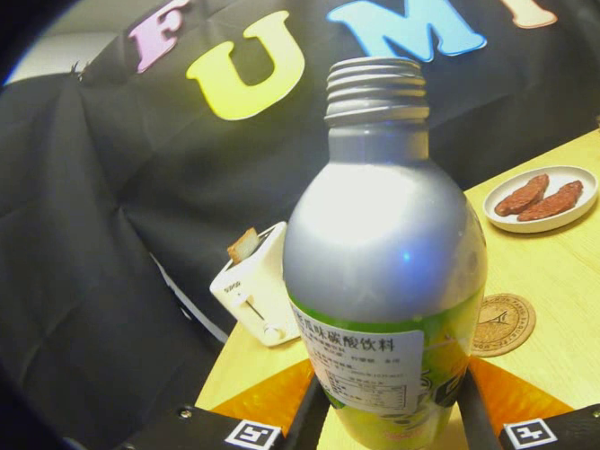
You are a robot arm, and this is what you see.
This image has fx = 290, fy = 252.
(1) distance camera the spot at (427, 195)
(Unit: cm)
Solution: 6.9 centimetres
(2) distance camera the coaster at (503, 324)
(Unit: cm)
Solution: 22.2 centimetres
(3) distance camera the bottle at (384, 266)
(Unit: cm)
Solution: 6.5 centimetres
